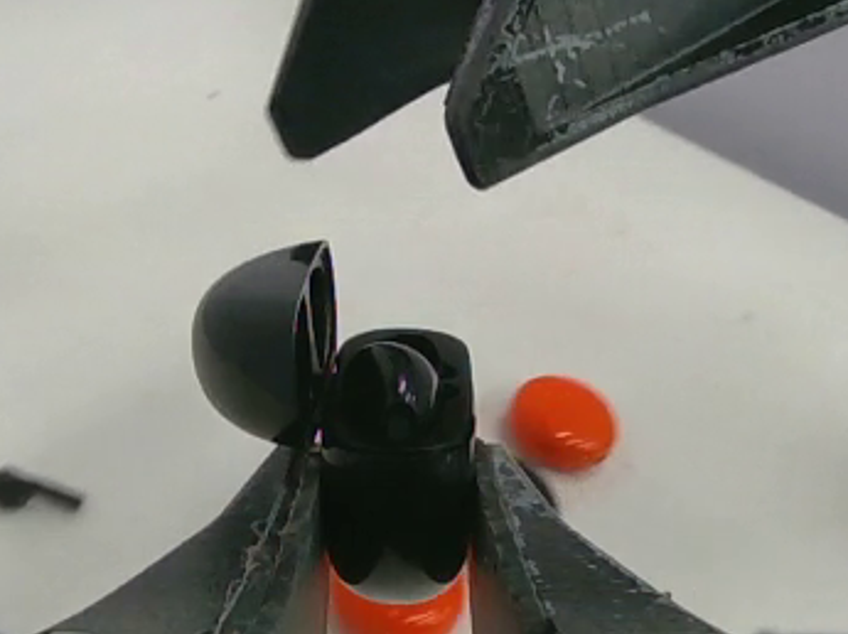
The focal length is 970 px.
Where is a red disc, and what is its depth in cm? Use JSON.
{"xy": [559, 418], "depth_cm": 41.9}
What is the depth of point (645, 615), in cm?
8.1
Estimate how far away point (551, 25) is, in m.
0.132
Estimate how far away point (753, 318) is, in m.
0.560
